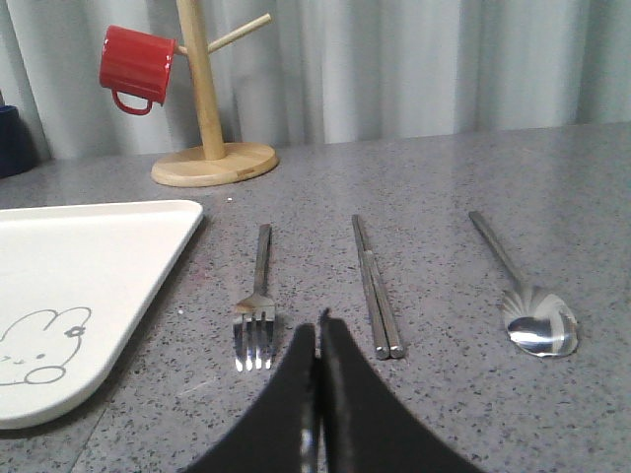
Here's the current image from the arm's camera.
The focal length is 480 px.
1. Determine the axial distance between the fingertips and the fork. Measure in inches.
That'd be 5.1 in.
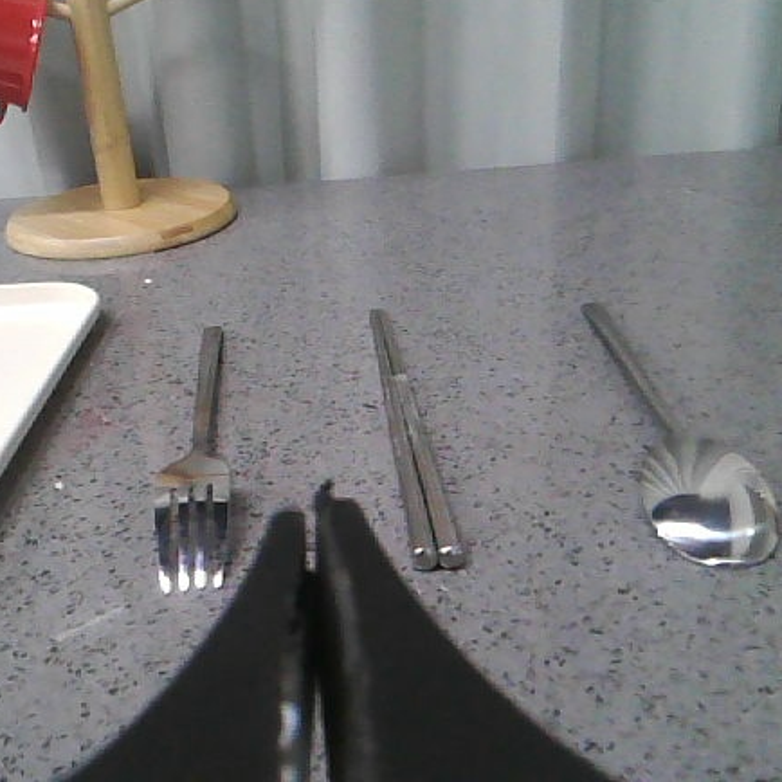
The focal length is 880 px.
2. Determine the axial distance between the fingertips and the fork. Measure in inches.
That'd be 5.6 in.
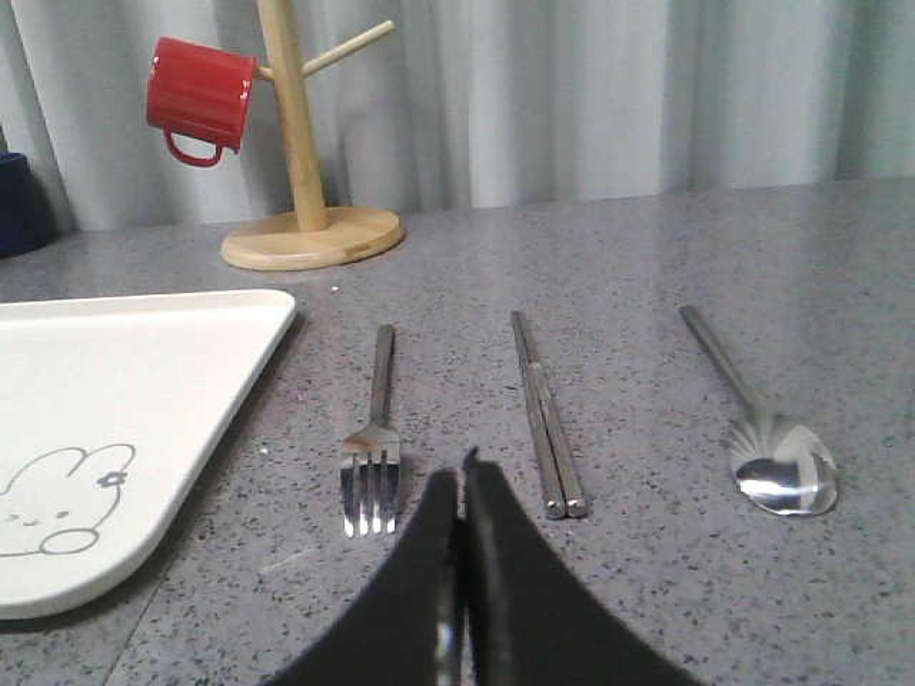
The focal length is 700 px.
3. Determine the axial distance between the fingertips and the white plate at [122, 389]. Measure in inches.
That'd be 9.3 in.
